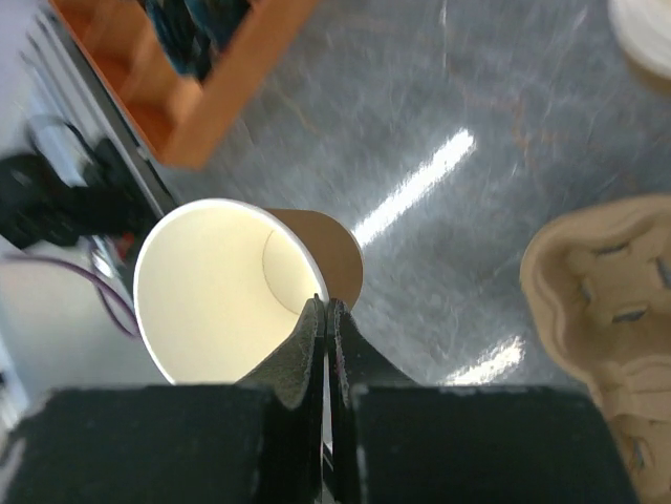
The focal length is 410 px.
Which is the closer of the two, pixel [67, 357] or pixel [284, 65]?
pixel [284, 65]

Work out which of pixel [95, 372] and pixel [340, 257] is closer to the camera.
pixel [340, 257]

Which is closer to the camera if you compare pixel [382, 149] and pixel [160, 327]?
pixel [160, 327]

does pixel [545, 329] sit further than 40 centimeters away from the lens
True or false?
False.

